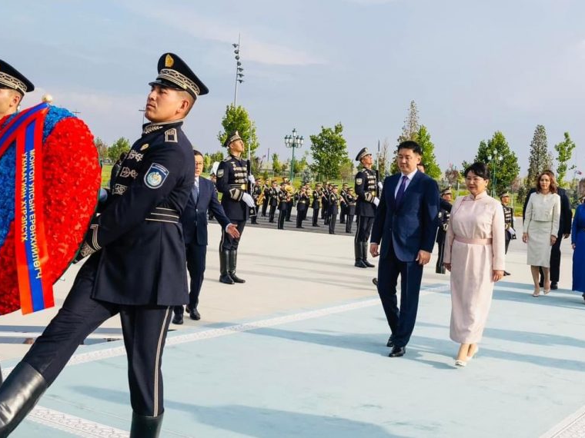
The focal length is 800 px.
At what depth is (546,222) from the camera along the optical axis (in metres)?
11.5

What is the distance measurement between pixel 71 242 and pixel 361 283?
863 centimetres

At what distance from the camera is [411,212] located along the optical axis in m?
6.75

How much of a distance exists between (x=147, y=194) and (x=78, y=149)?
34cm

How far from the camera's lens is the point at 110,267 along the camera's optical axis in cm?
326

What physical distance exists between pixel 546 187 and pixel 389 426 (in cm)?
772

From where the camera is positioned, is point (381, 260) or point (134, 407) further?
point (381, 260)

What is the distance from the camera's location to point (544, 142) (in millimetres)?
79968

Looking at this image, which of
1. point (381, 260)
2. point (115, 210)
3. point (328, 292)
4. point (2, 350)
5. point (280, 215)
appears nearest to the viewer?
point (115, 210)

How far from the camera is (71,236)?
124 inches

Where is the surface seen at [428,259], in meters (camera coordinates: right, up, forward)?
(1.09, -0.33, 6.53)

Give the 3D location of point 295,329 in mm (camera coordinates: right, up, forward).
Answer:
(24, -1023, 7413)

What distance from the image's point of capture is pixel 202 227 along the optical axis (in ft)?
24.4

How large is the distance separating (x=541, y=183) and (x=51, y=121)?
927 centimetres

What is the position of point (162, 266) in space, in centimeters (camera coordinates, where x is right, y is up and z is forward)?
(-54, -20, 331)

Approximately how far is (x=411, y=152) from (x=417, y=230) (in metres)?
0.66

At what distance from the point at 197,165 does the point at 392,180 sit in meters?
1.78

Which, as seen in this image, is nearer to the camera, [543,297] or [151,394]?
[151,394]

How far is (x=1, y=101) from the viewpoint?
150 inches

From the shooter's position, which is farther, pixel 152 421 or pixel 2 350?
pixel 2 350

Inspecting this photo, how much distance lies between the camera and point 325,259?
48.6 feet

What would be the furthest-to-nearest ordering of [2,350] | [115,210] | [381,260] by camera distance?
[381,260]
[2,350]
[115,210]

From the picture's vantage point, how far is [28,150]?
125 inches
